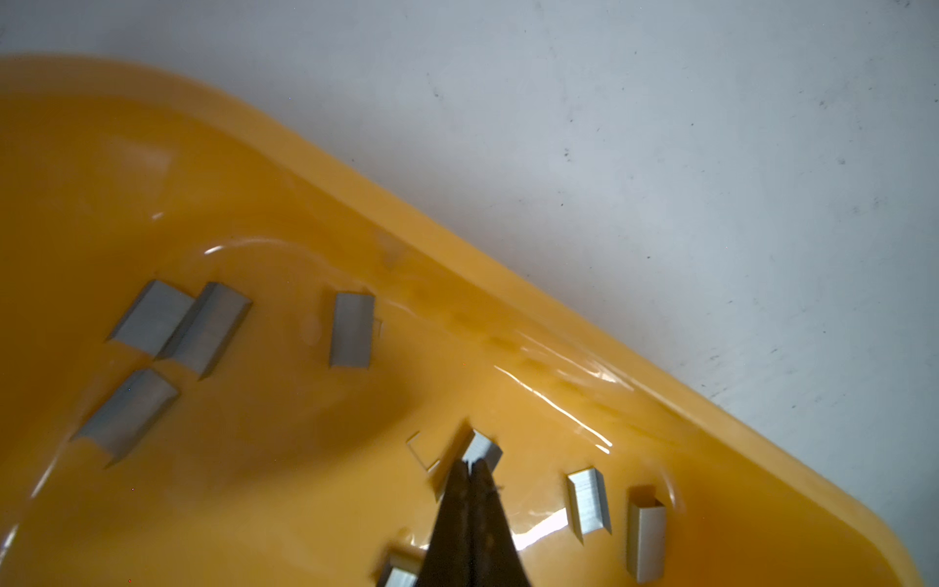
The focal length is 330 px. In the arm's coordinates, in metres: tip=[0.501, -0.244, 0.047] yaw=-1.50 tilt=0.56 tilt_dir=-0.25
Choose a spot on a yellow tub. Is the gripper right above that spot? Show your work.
Yellow tub: at (272, 485)
Going straight down, the gripper lands at: (450, 440)
Offset right in the picture ≈ -0.060 m
Offset up in the picture ≈ -0.010 m
Picture right, in the arm's axes = (cos(yaw), sin(yaw)) = (cos(-1.50), sin(-1.50)) = (0.071, -0.997)
Picture up, in the arm's axes = (-sin(yaw), cos(yaw)) = (0.997, 0.071)
Move = offset right × picture right + offset up × picture up = -0.060 × (0.071, -0.997) + (-0.010) × (0.997, 0.071) = (-0.014, 0.059) m
Target = tip + move = (0.501, -0.244) + (-0.014, 0.059) = (0.487, -0.185) m
Length of the move = √((-0.014)² + 0.059²) = 0.061 m
Lined up (within 0.02 m)? 0.061 ≥ 0.02, so no
